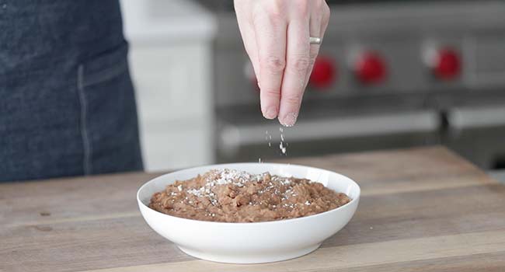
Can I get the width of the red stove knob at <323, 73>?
About 55 mm
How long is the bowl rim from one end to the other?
About 204 mm
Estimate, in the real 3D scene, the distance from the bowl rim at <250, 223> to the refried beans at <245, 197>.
About 58 mm
